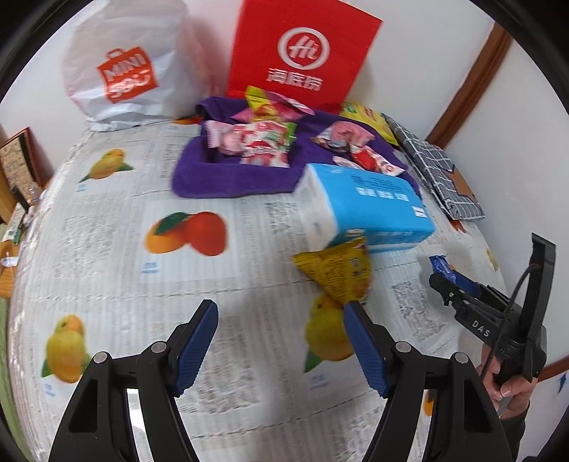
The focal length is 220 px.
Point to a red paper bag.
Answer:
[302, 53]

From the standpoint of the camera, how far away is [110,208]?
0.612 feet

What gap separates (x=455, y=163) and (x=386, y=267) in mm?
618

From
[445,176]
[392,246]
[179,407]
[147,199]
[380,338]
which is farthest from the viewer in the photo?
[445,176]

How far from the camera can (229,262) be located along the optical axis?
195 millimetres

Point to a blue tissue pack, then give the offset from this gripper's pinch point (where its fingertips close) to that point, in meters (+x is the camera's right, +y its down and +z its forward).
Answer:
[366, 210], offset (0.080, -0.069, 0.060)

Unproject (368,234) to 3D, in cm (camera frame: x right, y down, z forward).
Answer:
(8.0, -1.2, 18.9)

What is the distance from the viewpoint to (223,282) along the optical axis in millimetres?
183

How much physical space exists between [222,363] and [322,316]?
0.096m

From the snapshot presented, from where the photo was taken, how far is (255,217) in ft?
0.747

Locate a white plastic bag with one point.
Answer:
[124, 70]

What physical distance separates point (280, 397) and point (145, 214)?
0.696 ft

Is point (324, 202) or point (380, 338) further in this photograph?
point (324, 202)

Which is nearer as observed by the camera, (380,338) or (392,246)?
(380,338)

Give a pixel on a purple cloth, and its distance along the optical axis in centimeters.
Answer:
(220, 177), 21.1 centimeters

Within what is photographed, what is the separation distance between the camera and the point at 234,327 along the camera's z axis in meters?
0.164

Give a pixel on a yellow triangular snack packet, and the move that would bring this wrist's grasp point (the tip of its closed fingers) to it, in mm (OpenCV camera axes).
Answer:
(337, 273), offset (48, -12, 48)

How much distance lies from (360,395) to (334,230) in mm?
149

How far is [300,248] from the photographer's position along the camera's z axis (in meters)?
0.222

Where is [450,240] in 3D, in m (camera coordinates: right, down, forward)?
(0.312, -0.012, 0.313)

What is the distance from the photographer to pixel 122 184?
0.678ft

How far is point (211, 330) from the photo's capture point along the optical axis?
10.0 cm
